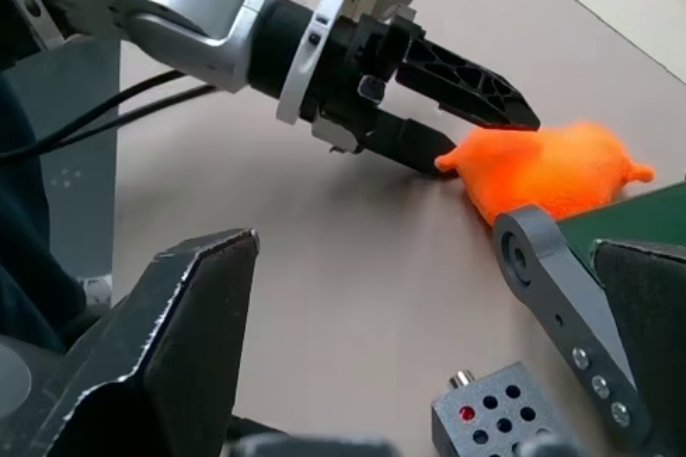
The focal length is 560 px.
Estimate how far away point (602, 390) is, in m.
0.18
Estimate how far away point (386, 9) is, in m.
0.30
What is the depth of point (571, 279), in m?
0.20
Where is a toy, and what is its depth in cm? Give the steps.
Position in the image: (570, 170)
Opposite edges: (463, 178), (638, 164)
Apparent size = √((638 - 463)² + (178 - 164)²) = 176 px
Real size ≈ 9.1 cm
Depth = focal length × real size / apparent size = 560 × 9.1 / 176 = 29.0 cm
